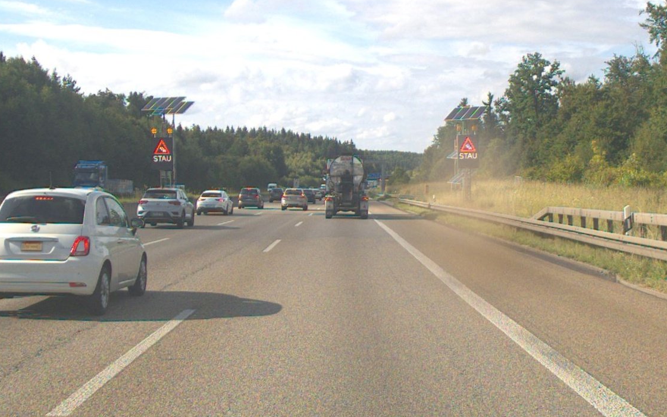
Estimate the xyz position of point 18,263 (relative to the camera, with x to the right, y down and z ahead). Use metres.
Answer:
(-3.46, 0.57, 10.68)

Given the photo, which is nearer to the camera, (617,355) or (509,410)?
(509,410)

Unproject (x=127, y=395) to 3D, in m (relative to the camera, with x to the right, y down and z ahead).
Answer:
(-1.59, 1.37, 7.48)

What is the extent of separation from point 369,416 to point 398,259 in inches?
645

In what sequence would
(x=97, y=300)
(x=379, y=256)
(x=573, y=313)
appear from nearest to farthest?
(x=97, y=300) < (x=573, y=313) < (x=379, y=256)

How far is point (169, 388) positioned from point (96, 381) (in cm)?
70

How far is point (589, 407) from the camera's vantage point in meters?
7.04

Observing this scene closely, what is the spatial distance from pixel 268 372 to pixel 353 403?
1513 millimetres

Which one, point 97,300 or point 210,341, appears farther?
point 97,300

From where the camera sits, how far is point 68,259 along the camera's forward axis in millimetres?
10680

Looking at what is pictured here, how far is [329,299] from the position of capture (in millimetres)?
14557

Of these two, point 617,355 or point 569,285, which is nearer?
point 617,355

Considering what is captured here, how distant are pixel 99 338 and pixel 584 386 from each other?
5.36m

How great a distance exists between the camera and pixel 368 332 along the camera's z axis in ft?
36.2

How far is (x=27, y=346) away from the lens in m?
10.1

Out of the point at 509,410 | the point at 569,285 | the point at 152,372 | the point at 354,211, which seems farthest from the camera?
the point at 354,211

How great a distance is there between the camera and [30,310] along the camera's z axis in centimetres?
1127

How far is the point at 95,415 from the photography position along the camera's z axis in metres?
6.84

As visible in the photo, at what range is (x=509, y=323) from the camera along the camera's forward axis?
38.6 feet

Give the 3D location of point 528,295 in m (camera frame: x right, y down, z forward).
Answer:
(3.08, 1.31, 15.16)

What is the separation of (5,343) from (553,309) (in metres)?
6.99

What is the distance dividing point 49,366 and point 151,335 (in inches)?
78.0

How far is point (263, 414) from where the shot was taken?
6.85 metres
